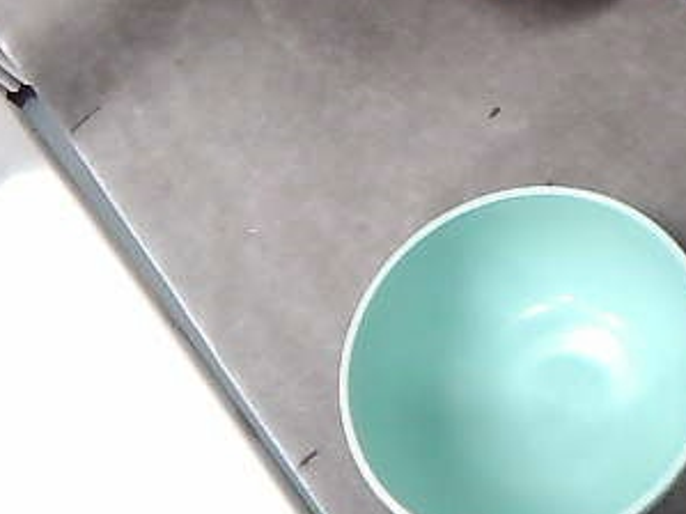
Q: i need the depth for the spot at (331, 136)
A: 17.9 inches
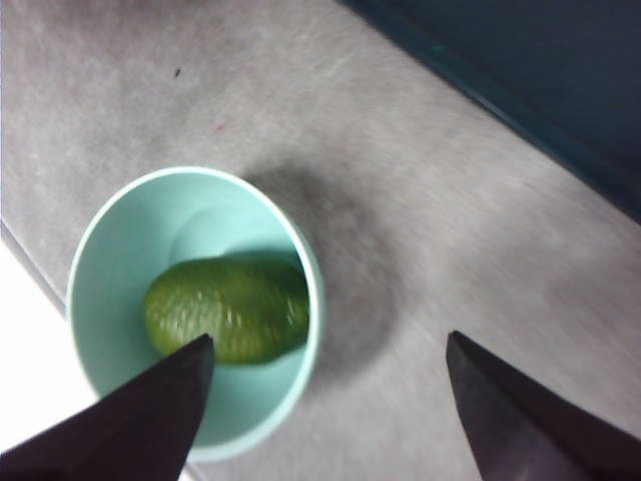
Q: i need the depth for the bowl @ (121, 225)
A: 8.4 inches
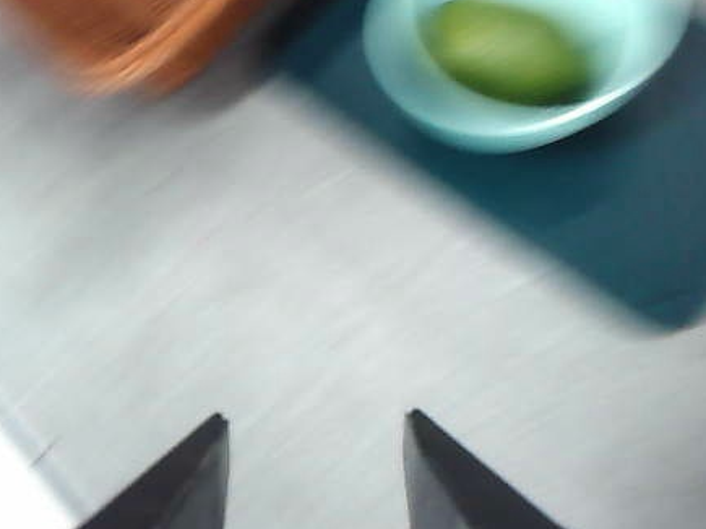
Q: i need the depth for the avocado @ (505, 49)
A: 13.3 inches
